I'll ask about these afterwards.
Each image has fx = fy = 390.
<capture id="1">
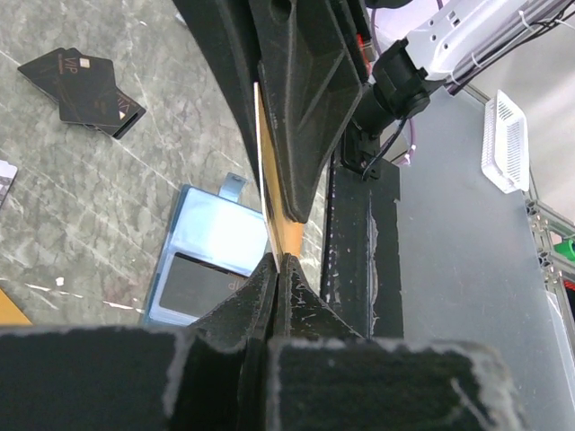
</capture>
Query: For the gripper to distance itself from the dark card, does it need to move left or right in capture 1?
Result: right
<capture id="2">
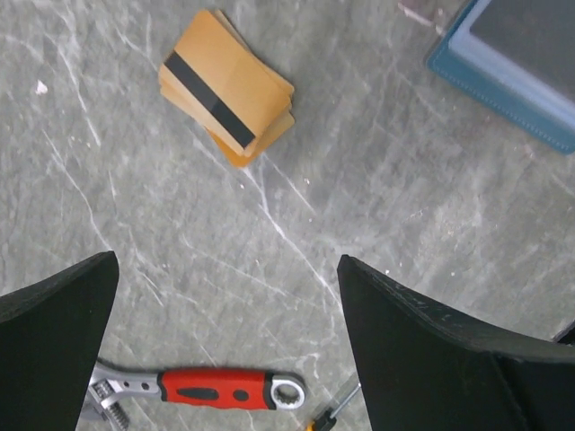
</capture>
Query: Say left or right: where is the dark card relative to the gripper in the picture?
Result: right
